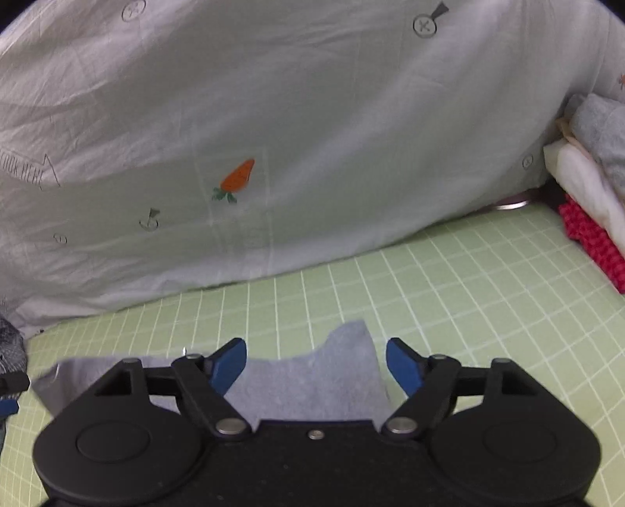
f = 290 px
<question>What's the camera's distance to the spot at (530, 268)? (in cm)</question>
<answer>It's roughly 31.4 centimeters from the lens.</answer>
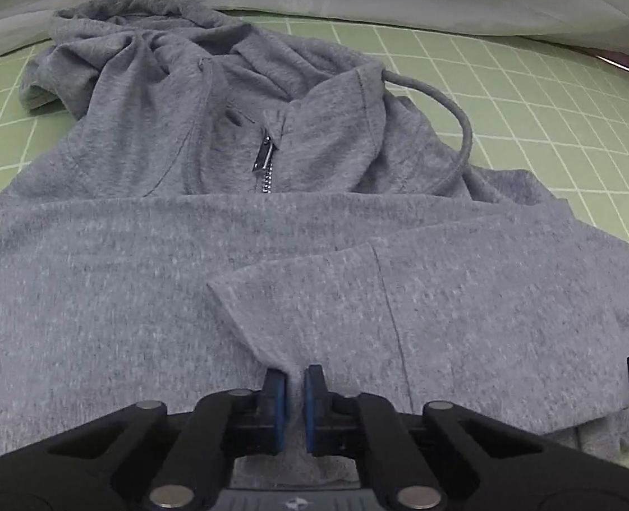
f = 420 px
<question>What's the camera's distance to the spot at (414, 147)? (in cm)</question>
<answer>It's roughly 21.8 centimeters from the lens.</answer>
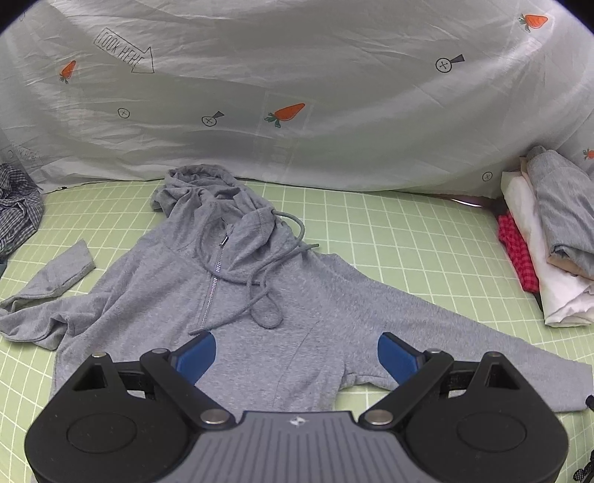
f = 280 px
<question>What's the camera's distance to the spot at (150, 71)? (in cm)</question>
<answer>It's roughly 32.0 centimeters from the lens.</answer>
